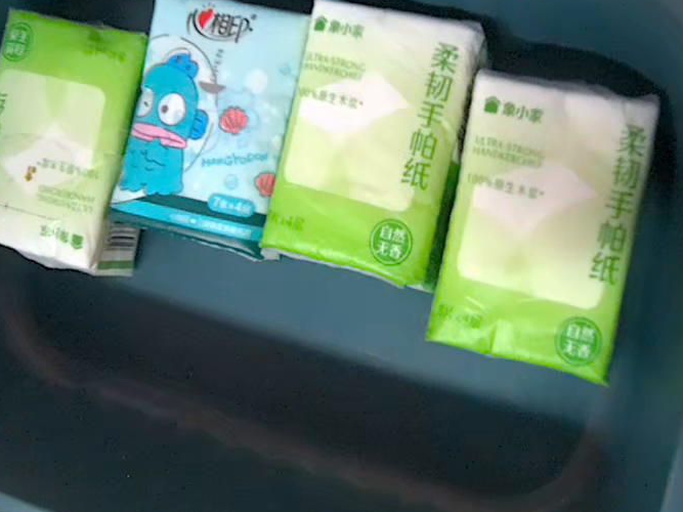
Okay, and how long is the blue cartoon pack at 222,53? 6.9 centimetres
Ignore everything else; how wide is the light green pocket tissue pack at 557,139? 5.0 centimetres
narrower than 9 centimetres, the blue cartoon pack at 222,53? Yes
